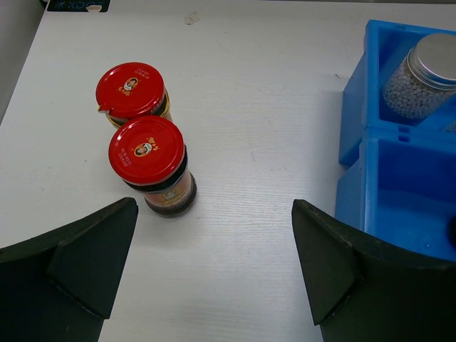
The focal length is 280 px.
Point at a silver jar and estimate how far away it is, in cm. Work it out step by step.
Location: (422, 83)
Endpoints: (406, 56), (448, 97)
Apparent size = sqrt((448 - 406)^2 + (97 - 56)^2) = 59 px
True size ≈ 5.5 cm
Distance = focal length * true size / apparent size = 280 * 5.5 / 59 = 26.1 cm
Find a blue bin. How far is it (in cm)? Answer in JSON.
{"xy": [388, 40], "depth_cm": 33.6}
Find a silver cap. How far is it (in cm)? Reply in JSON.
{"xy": [431, 60], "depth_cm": 25.2}
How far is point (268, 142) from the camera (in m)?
0.39
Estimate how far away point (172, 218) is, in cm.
35.4
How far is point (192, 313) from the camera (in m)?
0.31
